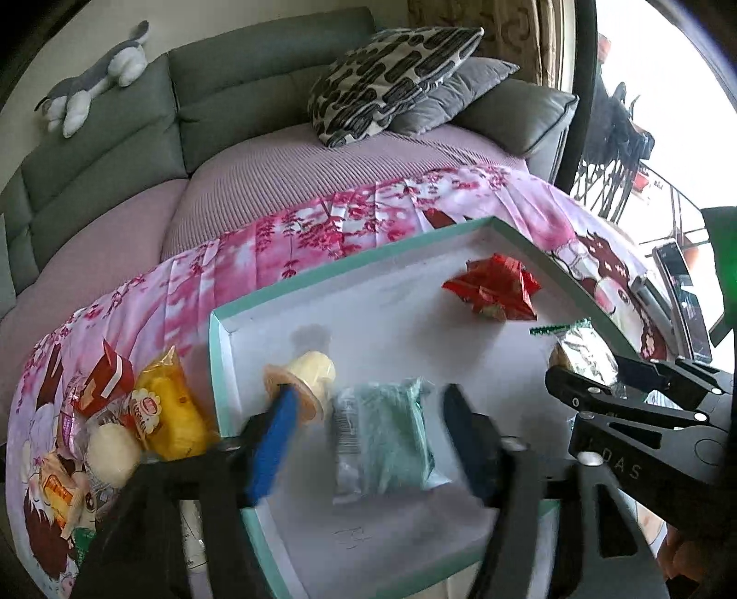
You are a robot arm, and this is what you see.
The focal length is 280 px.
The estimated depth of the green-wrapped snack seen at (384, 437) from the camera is 14.1 centimetres.
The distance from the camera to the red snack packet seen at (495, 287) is 17.9 centimetres.
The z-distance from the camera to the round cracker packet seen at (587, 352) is 13.4 centimetres.
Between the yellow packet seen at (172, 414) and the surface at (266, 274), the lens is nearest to the yellow packet seen at (172, 414).
